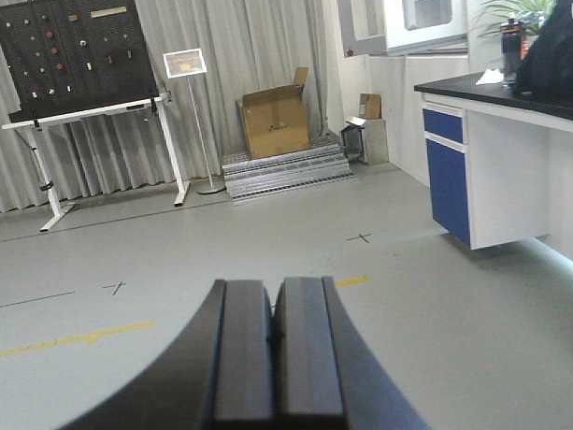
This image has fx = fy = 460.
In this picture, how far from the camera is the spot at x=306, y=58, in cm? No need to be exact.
I'd say 410 centimetres.
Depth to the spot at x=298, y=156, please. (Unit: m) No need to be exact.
About 3.78 metres from the camera.
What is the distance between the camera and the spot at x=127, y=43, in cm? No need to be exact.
Around 325 centimetres.
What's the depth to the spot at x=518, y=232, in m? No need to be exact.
The depth is 1.98 metres.
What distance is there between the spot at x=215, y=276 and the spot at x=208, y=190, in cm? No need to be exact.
It comes to 164 centimetres.
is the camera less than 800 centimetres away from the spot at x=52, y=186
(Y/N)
Y
